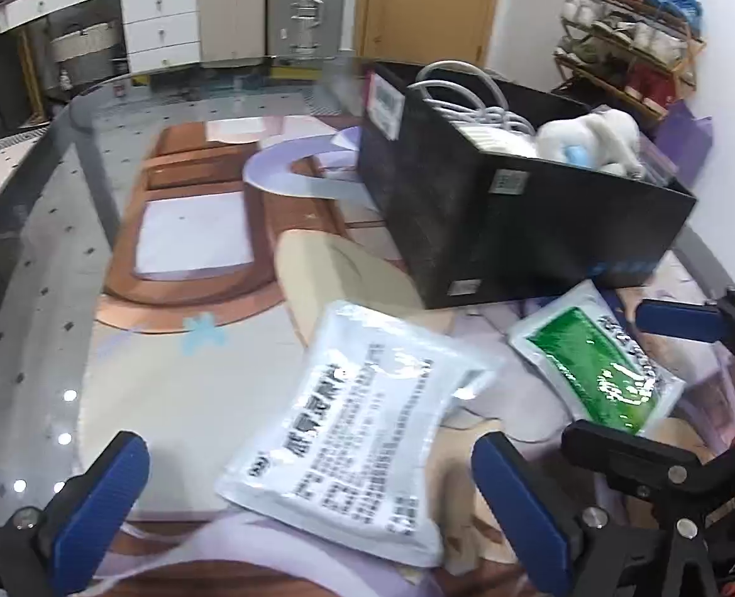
### Next, the distance between the green-and-white pouch at 600,367 and the white soft pouch at 351,440.
Options: 4.7 inches | 1.0 inches | 2.2 inches | 0.5 inches
4.7 inches

### Which lies at a shorter distance from the camera: pixel 269,290 or the white soft pouch at 351,440?
Options: pixel 269,290 | the white soft pouch at 351,440
the white soft pouch at 351,440

### Estimate the camera's range to the green-and-white pouch at 600,367.
Options: 3.0 inches | 25.0 inches | 6.1 inches | 12.3 inches
6.1 inches

### From pixel 16,195, how far is pixel 536,192?
Options: 13.7 inches | 33.6 inches | 21.4 inches | 8.7 inches
13.7 inches

